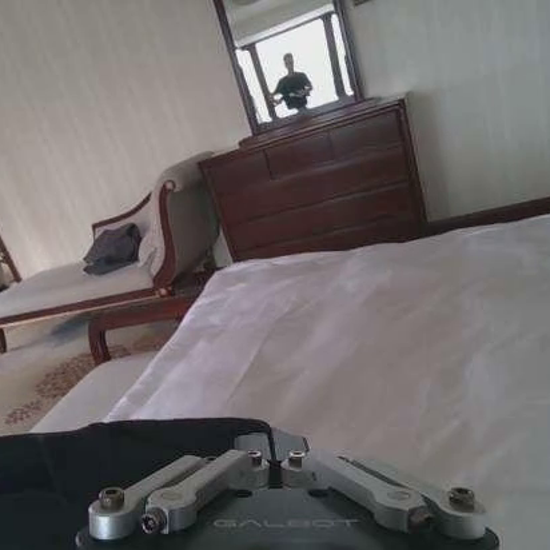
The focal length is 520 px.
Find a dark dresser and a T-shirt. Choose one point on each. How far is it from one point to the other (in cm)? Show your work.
Dark dresser: pixel (326, 183), depth ≈ 286.3 cm
T-shirt: pixel (294, 83), depth ≈ 310.1 cm
Offset across the image ≈ 68.1 cm
Depth offset = 310.1 − 286.3 = 23.8 cm
Total distance = √(offset across the image² + depth offset²) = √(68.1² + 23.8²) = 72.1 cm
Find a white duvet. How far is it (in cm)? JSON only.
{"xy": [490, 359], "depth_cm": 77.6}
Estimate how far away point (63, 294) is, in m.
3.467
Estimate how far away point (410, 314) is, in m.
0.994
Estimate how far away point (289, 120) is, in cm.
319.5
